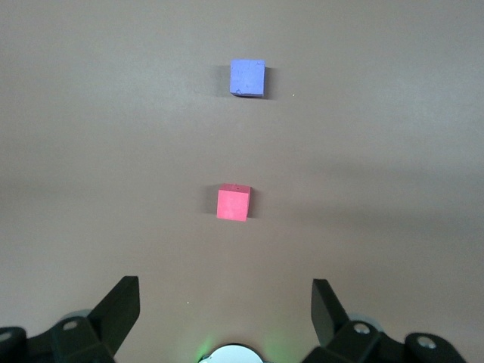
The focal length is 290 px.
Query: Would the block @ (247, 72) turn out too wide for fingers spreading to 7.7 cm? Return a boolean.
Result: false
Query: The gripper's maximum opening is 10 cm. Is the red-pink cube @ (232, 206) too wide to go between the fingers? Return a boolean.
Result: false
